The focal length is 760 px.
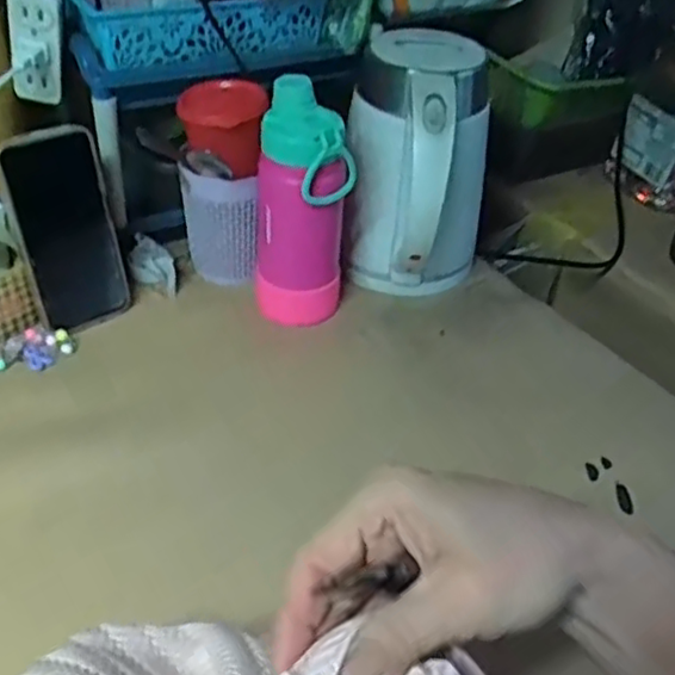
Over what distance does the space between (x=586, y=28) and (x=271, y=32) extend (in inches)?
17.62

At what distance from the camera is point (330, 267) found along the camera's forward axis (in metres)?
0.68

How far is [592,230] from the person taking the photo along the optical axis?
0.92m

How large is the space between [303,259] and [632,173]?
50.1cm

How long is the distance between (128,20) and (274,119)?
6.42 inches

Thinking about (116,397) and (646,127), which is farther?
(646,127)

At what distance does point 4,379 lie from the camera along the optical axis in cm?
61.8

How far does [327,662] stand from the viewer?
248 mm

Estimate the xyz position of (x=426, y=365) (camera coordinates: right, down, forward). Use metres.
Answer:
(0.081, 0.025, 0.689)

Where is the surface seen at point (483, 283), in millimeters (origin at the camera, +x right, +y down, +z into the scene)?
(144, -54, 753)

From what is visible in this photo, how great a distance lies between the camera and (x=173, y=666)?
0.38 m

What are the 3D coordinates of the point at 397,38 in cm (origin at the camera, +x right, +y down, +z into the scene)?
(5.3, -26.4, 67.8)

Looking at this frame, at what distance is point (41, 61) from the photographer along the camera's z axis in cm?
66.5

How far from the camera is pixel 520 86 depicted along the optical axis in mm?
906

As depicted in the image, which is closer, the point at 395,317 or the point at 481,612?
the point at 481,612

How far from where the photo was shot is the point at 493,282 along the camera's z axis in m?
0.77

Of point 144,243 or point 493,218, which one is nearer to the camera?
point 144,243

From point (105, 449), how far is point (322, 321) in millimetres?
227

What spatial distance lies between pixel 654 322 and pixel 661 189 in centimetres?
20.6

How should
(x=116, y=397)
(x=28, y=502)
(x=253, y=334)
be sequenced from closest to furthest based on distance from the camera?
(x=28, y=502), (x=116, y=397), (x=253, y=334)

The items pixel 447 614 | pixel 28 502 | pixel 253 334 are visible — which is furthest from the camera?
pixel 253 334

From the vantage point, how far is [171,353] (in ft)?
2.23

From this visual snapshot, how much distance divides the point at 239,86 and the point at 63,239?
7.93 inches
